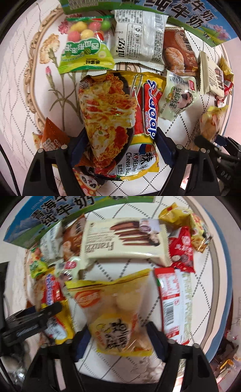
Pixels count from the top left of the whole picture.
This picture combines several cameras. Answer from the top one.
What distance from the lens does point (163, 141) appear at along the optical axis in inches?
2.89

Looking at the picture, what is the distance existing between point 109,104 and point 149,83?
0.149 ft

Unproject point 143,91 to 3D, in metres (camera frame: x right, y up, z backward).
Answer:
(0.022, 0.010, -0.086)

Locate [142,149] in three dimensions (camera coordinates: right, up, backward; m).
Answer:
(0.021, -0.046, -0.080)

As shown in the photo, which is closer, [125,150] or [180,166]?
[180,166]

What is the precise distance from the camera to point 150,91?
88 mm

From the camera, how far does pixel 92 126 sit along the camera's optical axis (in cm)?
7.8

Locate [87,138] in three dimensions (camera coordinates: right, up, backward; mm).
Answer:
(-35, -37, -86)

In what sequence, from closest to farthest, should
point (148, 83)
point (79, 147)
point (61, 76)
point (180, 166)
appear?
point (180, 166)
point (79, 147)
point (148, 83)
point (61, 76)

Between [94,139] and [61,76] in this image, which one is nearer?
[94,139]

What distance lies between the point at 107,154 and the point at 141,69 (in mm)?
114

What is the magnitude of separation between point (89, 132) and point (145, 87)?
0.221 ft

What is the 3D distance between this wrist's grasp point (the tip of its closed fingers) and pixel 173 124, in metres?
0.089

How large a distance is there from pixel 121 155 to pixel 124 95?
57mm

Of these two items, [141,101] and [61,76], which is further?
[61,76]

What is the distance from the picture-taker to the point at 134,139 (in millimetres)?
79

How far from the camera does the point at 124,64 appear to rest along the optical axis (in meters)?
0.122

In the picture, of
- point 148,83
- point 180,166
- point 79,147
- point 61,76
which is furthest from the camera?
point 61,76

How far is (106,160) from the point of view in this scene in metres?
0.075

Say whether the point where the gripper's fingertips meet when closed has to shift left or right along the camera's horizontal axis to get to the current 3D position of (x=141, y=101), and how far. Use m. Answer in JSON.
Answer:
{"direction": "right", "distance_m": 0.019}

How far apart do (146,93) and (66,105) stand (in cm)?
10.4

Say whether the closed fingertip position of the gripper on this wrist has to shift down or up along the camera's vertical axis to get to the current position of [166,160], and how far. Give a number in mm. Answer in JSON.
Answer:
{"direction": "down", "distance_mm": 18}

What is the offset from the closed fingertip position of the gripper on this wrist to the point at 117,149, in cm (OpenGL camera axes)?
(-0.3, -0.8, 5.4)

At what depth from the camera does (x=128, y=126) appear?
80mm

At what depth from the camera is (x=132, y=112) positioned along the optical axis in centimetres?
8.2

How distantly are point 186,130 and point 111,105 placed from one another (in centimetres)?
15.8

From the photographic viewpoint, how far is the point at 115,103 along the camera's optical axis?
0.271ft
